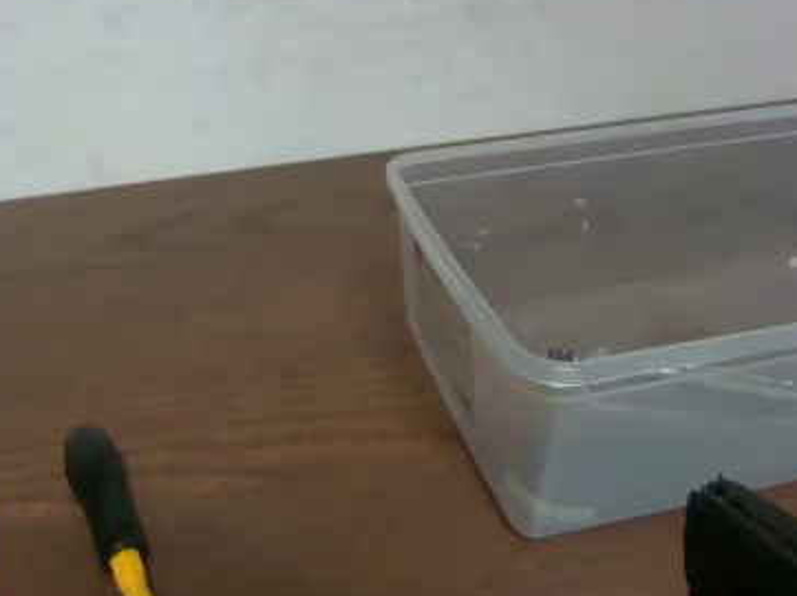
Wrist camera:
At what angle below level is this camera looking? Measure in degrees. ~35 deg
